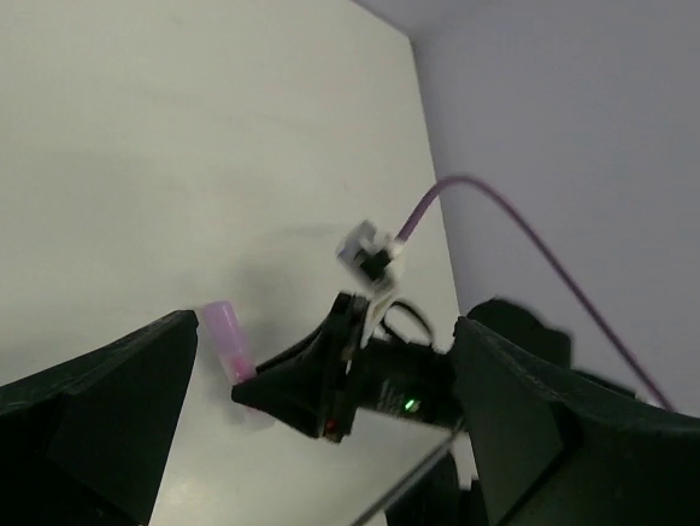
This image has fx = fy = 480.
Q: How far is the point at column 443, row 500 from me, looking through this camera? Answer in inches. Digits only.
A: 24.8
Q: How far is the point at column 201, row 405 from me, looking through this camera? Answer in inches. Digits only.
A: 15.8
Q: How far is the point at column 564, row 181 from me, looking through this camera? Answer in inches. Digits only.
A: 30.8
